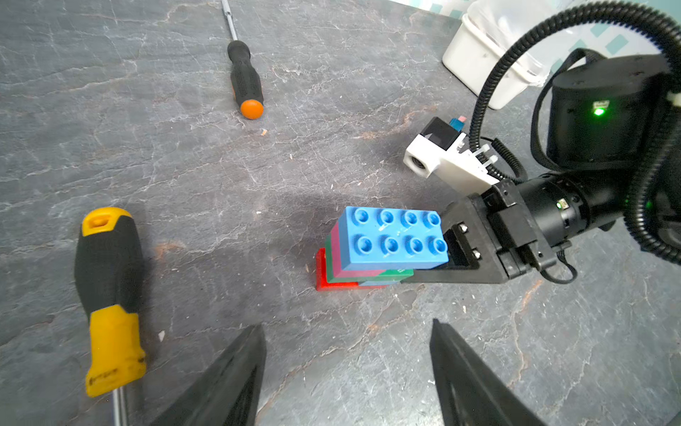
Prompt: In terms of distance to the camera, which is greater: the long blue brick seen at (394, 235) or the counter seen at (184, 165)?
Response: counter

Prompt: How far away from the viewer does the surface at (377, 227) sit, in m?
Response: 0.139

Prompt: Which lies at a shorter distance from the camera: the surface at (350, 60) or the surface at (367, 179)?
Response: surface at (367, 179)

Prompt: what is distance of the surface at (397, 93) to the camera
[m]
Response: 0.362

Prompt: Is the surface at (374, 308) more in the foreground than the surface at (625, 342)?
Response: yes

